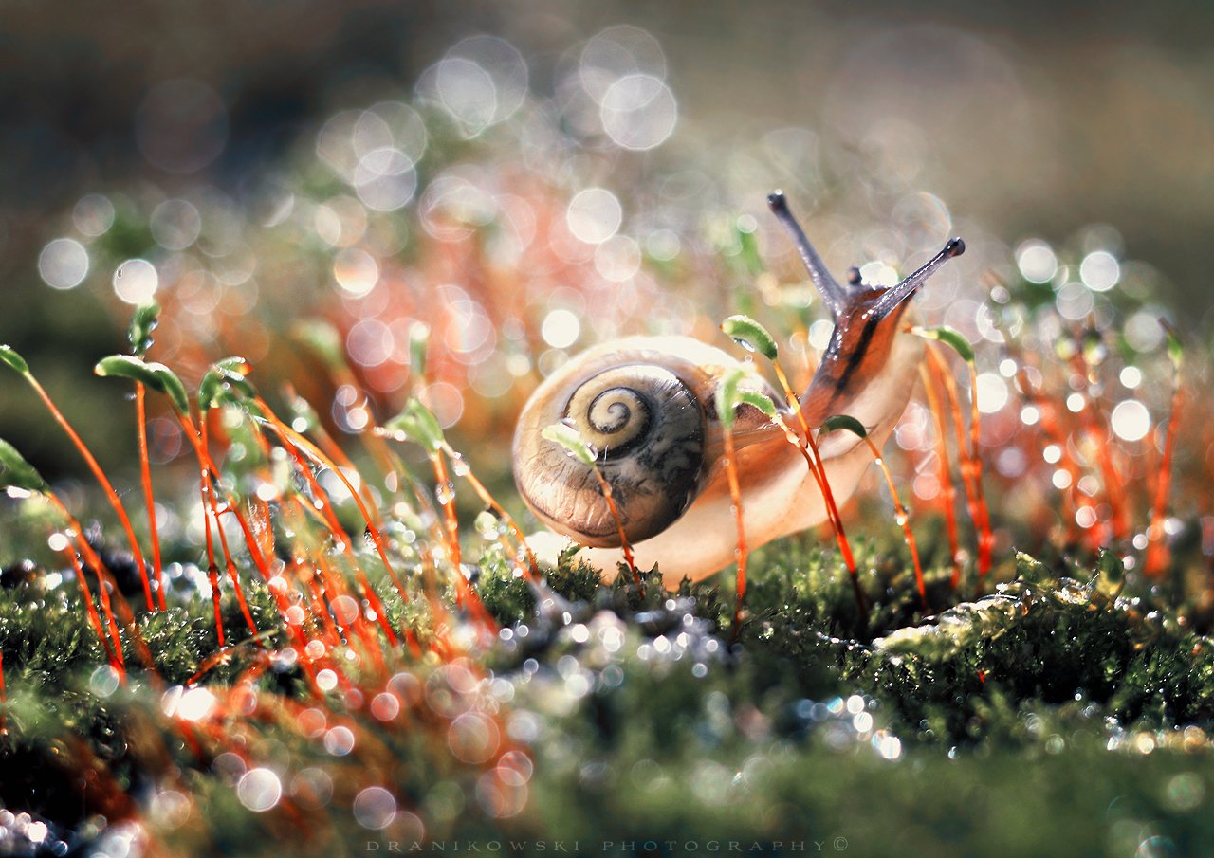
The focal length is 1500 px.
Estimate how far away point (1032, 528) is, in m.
0.078
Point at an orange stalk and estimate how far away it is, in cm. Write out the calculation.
Pixel: (823, 488)
Opposite edges: (777, 362), (867, 614)
Apparent span = sqrt((867 - 777)^2 + (614 - 362)^2) = 268 px
Real span: about 1.1 cm
Distance from the camera = focal length * real span / apparent span = 1500 * 1.1 / 268 = 6.2 cm
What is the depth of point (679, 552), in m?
0.067
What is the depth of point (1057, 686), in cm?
6.1
